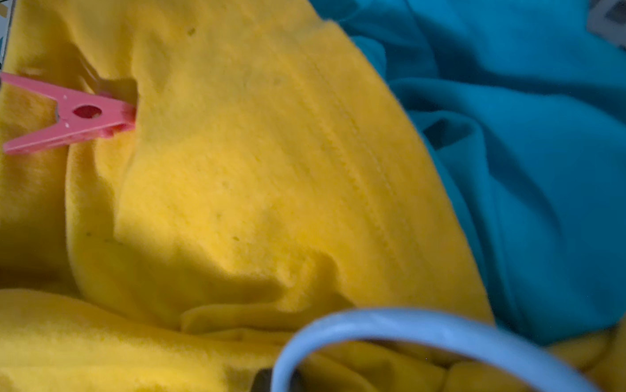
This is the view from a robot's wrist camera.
Let me know the depth of the spot at column 546, row 290. Reply in plain English.

The depth is 9.1 cm.

Depth estimate for the spot at column 345, row 189, please. Reply in plain English.

8.5 cm from the camera.

What depth would a depth sensor at the camera report for the spot at column 67, row 382? Reply in plain English.

It's about 9.5 cm away.

What is the distance between the camera and the spot at column 296, row 237? Reply in plain English.

Roughly 9.0 cm.

Range to the spot at column 361, row 80? Reply in plain English.

It's roughly 8.9 cm from the lens.

Checking: how far is the spot at column 110, row 100 from my camera right now? Reply in plain English.

Approximately 10.7 cm.

